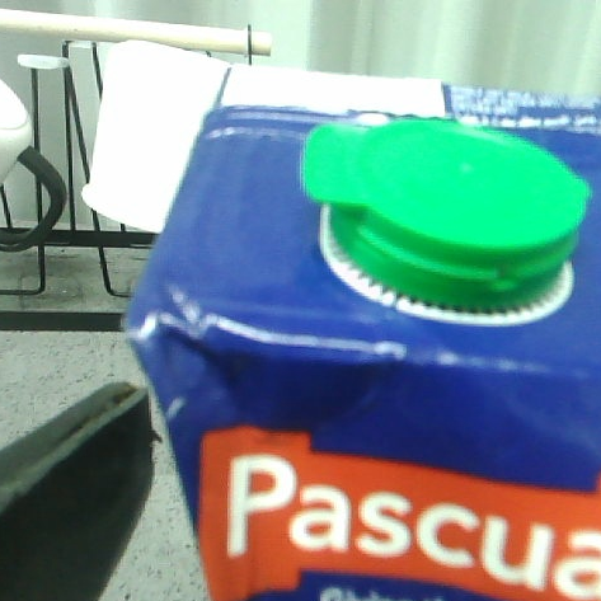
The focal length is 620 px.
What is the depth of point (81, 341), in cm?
37.5
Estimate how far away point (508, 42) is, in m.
0.519
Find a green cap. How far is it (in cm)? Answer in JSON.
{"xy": [459, 215], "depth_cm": 5.9}
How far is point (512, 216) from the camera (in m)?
0.060
